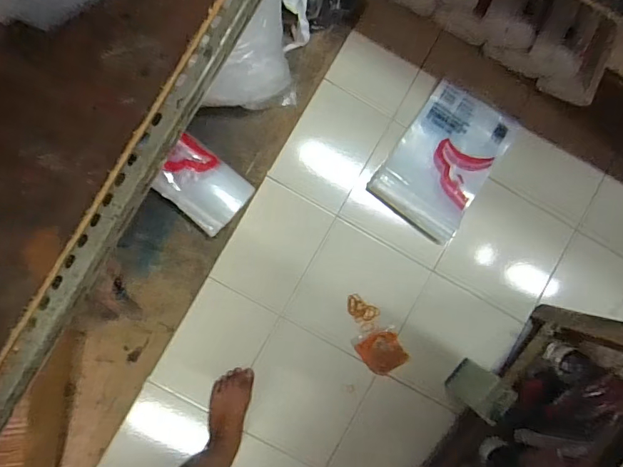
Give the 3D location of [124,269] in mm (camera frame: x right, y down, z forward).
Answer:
(-474, 92, 1142)

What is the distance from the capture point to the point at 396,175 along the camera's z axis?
3.848 ft

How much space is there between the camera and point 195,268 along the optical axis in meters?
1.161

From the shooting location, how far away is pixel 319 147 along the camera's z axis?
1.219 meters

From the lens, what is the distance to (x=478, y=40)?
3.777ft

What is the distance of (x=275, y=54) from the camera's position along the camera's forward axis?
3.499 ft

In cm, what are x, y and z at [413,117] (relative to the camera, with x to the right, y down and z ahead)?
(28.1, -31.8, 121.3)

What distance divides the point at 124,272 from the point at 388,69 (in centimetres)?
88.8

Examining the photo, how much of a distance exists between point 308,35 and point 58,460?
4.050 feet

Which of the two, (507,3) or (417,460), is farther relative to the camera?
(417,460)

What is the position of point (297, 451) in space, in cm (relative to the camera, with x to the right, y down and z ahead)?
(-3.8, 59.1, 121.0)

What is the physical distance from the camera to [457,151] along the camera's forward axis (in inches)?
47.76

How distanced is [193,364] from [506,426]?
785mm

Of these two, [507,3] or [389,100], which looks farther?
[389,100]

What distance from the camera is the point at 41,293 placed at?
0.467 meters

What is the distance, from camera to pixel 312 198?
3.988 ft

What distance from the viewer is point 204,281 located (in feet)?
3.832

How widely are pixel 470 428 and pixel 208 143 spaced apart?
95.0cm

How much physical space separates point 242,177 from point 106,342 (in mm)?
545

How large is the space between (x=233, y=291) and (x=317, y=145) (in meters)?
0.455
